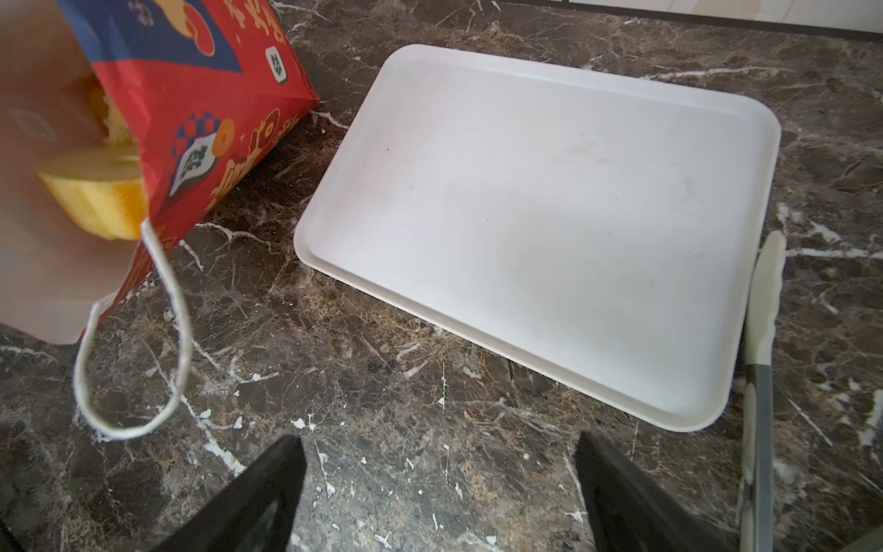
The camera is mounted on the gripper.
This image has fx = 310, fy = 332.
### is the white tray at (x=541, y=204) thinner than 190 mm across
No.

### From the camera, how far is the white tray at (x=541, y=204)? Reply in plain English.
Looking through the camera, the white tray at (x=541, y=204) is about 11.1 in away.

